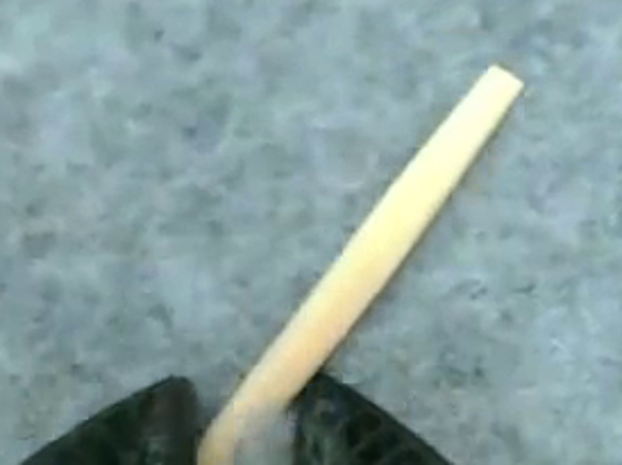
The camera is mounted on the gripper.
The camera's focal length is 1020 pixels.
Q1. Give me the depth of the surface at (368, 463).
a. 108 mm b. 18 mm c. 32 mm d. 59 mm
A1. a. 108 mm

Q2. Find the distance between the surface at (241, 10) and the surface at (368, 463).
a. 49 mm b. 100 mm c. 24 mm
A2. a. 49 mm

Q3. depth of the surface at (407, 184)
a. 221 mm b. 455 mm c. 52 mm d. 107 mm
A3. d. 107 mm

Q4. What's the camera's distance to the surface at (464, 53)?
a. 102 mm b. 203 mm
A4. a. 102 mm

